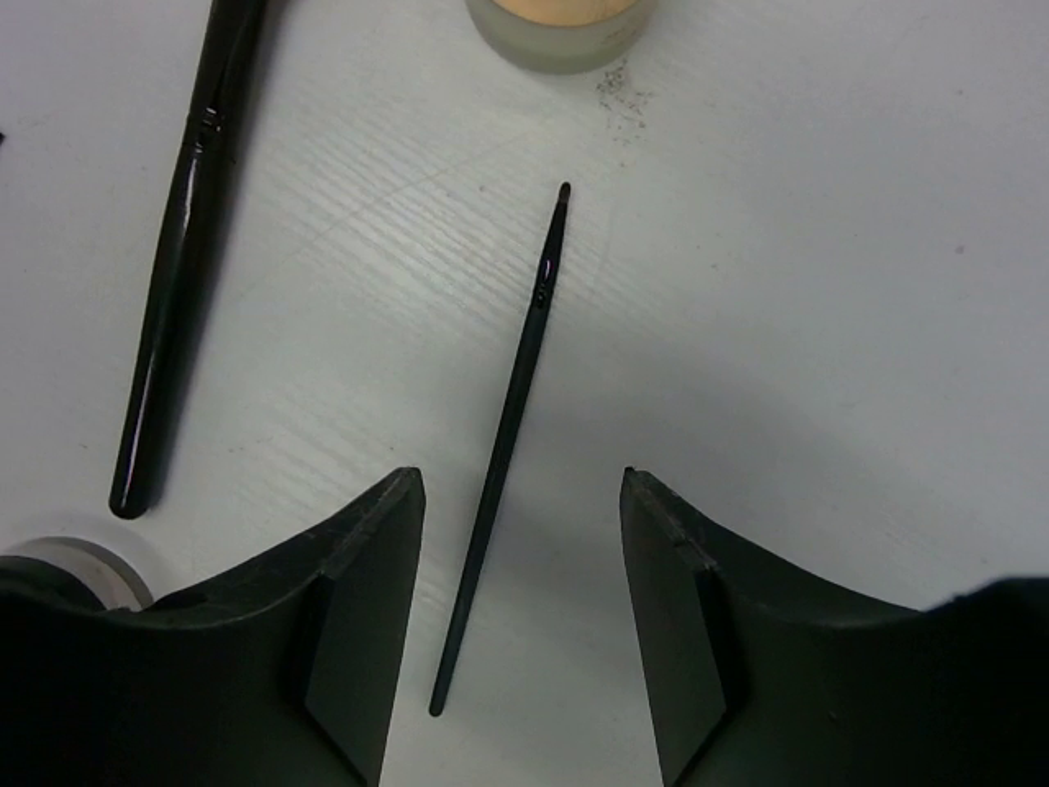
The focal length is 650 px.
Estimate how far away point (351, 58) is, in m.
0.181
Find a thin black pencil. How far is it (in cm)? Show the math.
Position in the image: (533, 328)
Opposite edges: (437, 715), (570, 185)
Size in pixels = sqrt((570 - 437)^2 + (715 - 185)^2) = 546 px
True size ≈ 16.1 cm
Distance = focal length * true size / size in pixels = 650 * 16.1 / 546 = 19.2 cm
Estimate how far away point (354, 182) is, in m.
0.183
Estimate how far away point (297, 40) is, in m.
0.180
